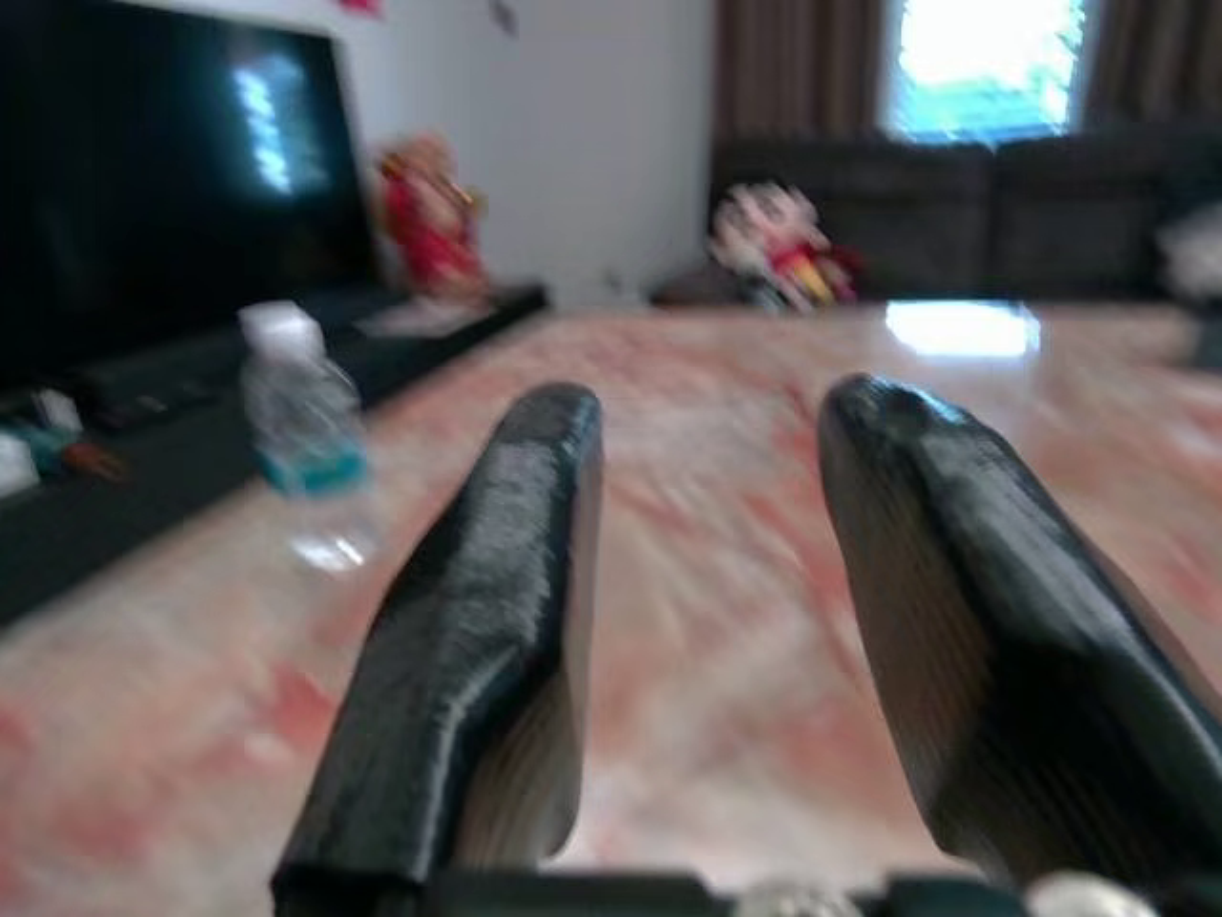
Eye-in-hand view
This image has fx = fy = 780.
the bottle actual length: 15 centimetres
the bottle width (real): 6 centimetres
